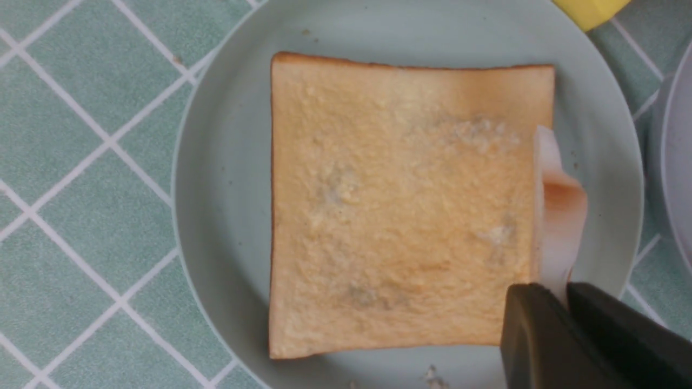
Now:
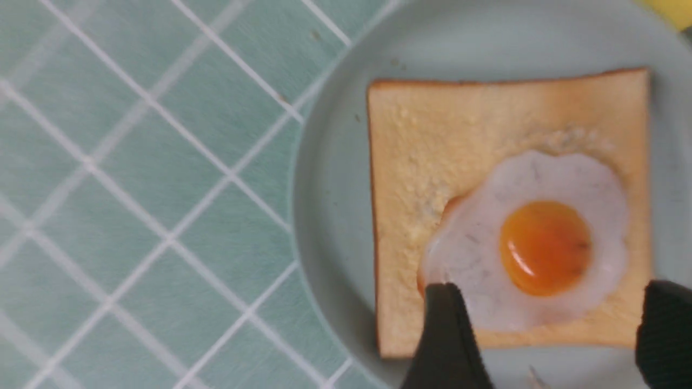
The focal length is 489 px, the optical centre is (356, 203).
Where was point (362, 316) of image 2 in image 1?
[255, 311]
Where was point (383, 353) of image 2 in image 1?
[272, 355]
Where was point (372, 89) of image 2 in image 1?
[276, 62]
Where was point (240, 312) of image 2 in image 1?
[111, 301]
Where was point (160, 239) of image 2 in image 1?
[18, 211]
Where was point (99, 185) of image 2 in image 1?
out of view
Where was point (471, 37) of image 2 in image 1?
[389, 16]
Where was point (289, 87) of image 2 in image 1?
[186, 48]
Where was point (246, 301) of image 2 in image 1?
[118, 289]
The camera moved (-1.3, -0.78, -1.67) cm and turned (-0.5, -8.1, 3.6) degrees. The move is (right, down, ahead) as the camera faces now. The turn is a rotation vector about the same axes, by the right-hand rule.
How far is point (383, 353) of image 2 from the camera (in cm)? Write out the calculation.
Match in image 1: (272, 355)
Lens distortion: small
Corrected for the turn = (272, 355) rotated by (0.5, 8.1, -3.6) degrees = (351, 351)
Parallax in x = 351 - 383 = -32 px
Pixels from centre = 351 - 356 = -5 px
Depth = (focal length * move right - pixels from centre * move ahead) / parallax = (489 * (-1.3) - (-5) * (-1.67)) / (-32) = (-635.7 - 8.35) / (-32) = -644.05 / (-32) = 20.1 cm
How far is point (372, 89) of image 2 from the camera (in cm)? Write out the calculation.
Match in image 1: (276, 62)
Lens distortion: small
Corrected for the turn = (276, 62) rotated by (0.5, 8.1, -3.6) degrees = (337, 62)
Parallax in x = 337 - 372 = -35 px
Pixels from centre = 337 - 356 = -19 px
Depth = (focal length * move right - pixels from centre * move ahead) / parallax = (489 * (-1.3) - (-19) * (-1.67)) / (-35) = (-635.7 - 31.73) / (-35) = -667.43 / (-35) = 19.1 cm
